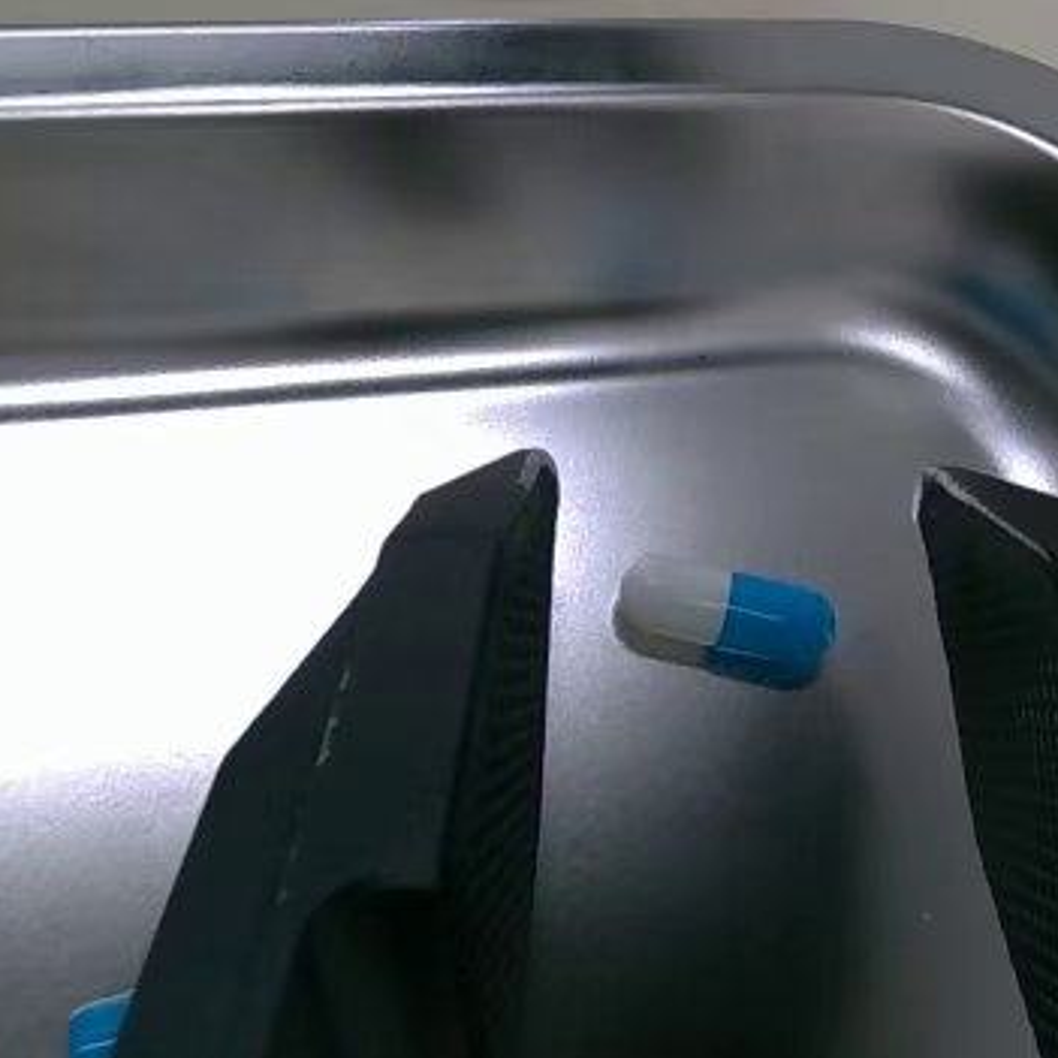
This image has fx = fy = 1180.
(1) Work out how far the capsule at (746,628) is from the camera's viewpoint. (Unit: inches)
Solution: 4.3 in
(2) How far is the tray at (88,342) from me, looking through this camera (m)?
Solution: 0.110 m
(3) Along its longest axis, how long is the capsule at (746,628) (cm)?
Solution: 2.0 cm
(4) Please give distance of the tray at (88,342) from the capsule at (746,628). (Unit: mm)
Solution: 67 mm
